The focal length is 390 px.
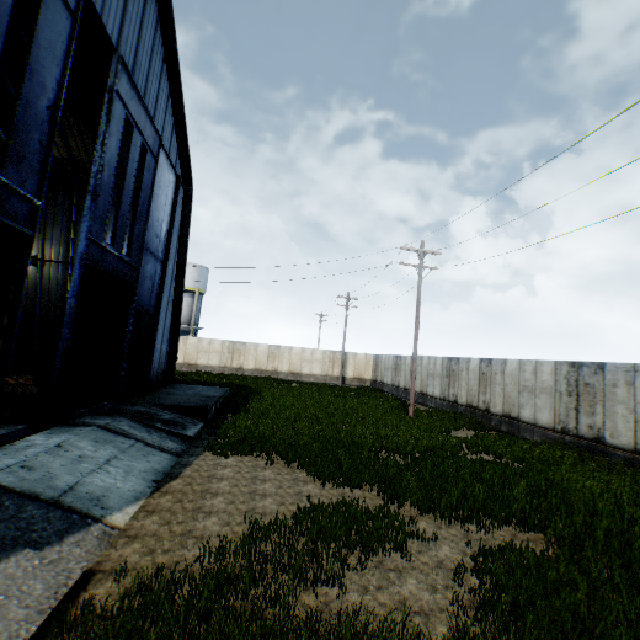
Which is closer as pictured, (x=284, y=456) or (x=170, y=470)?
(x=170, y=470)

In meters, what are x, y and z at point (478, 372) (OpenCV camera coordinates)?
(9.20, 3.02, 22.38)

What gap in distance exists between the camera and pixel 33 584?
4737mm

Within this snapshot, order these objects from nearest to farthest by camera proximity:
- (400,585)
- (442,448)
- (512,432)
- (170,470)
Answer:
(400,585), (170,470), (442,448), (512,432)

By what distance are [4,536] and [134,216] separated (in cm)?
1149

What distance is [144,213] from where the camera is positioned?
15443 millimetres

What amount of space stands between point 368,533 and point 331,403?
645 inches

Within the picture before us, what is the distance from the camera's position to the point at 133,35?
12.7m

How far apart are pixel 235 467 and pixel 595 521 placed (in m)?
8.15

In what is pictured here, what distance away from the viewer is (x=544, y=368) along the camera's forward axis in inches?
667

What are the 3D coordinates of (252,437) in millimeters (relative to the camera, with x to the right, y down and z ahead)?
(-2102, 3756, 12933)

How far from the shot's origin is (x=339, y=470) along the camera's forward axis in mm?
10266

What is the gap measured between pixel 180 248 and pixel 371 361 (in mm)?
28157

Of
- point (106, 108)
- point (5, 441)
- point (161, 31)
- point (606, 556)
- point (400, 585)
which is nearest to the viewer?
point (400, 585)

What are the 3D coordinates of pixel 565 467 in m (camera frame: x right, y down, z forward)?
(7.69, 4.59, 12.02)

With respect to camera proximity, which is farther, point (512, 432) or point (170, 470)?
point (512, 432)

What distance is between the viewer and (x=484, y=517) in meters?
8.14

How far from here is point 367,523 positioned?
7.42 m

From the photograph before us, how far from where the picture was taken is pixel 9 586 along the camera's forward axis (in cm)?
460

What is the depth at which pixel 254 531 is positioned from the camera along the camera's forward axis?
672 centimetres

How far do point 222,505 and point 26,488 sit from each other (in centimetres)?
322

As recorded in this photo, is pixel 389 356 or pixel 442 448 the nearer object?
pixel 442 448

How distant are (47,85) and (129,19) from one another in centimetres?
579
